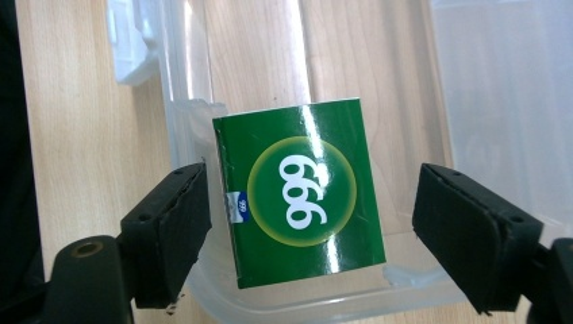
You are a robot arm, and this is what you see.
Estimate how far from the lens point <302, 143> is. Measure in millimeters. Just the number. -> 145
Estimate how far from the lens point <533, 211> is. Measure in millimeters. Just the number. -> 238
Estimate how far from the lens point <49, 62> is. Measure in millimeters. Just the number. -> 214
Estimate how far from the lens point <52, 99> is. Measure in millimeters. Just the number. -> 213
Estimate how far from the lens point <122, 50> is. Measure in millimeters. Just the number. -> 164
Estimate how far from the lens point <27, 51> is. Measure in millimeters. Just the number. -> 214
